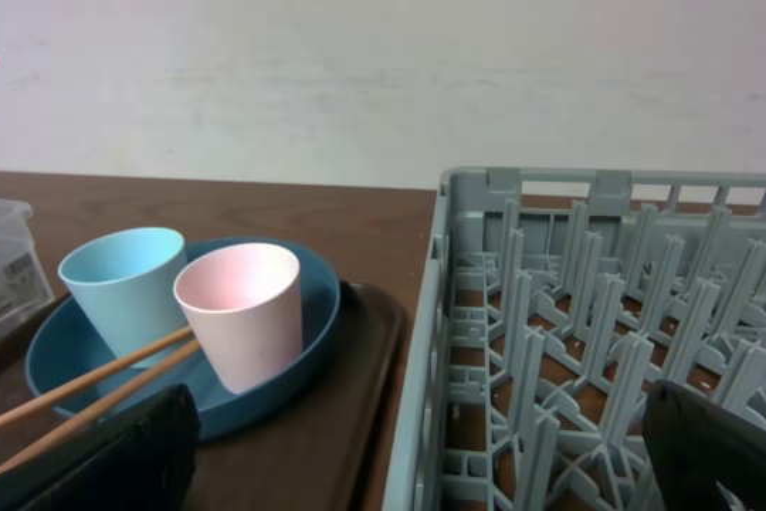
<question>The plate at pixel (68, 349) is where the pinkish-white cup has to end up. Which way does it move, left or right?</question>
<answer>Left.</answer>
<question>Quick check: if the gripper pushes 30 cm straight ahead, do the fingertips stop short of the pinkish-white cup?</question>
<answer>Nope.</answer>
